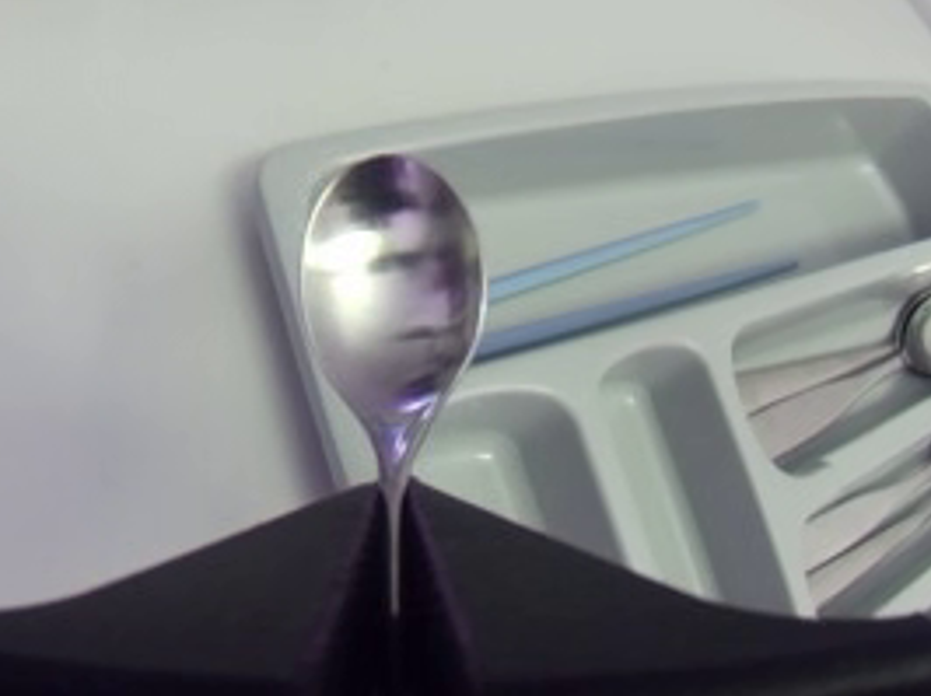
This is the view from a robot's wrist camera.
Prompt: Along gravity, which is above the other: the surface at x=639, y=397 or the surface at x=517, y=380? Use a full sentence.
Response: Of the surface at x=639, y=397 and the surface at x=517, y=380, the surface at x=517, y=380 is higher.

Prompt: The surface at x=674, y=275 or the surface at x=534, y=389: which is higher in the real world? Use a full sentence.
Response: Of the surface at x=674, y=275 and the surface at x=534, y=389, the surface at x=534, y=389 is higher.

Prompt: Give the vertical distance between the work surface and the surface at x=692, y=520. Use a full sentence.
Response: Measured up from the work surface, the surface at x=692, y=520 is at 0.016 meters.

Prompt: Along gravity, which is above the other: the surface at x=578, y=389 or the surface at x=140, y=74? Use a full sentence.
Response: The one that's higher is the surface at x=578, y=389.

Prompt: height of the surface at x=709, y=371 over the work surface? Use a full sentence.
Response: Measured up from the work surface, the surface at x=709, y=371 is at 0.046 meters.

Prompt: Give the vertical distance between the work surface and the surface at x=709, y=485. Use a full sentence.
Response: The surface at x=709, y=485 is 0.028 meters above the work surface.

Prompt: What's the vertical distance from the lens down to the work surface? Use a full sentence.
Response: The camera is 0.231 meters above the work surface.

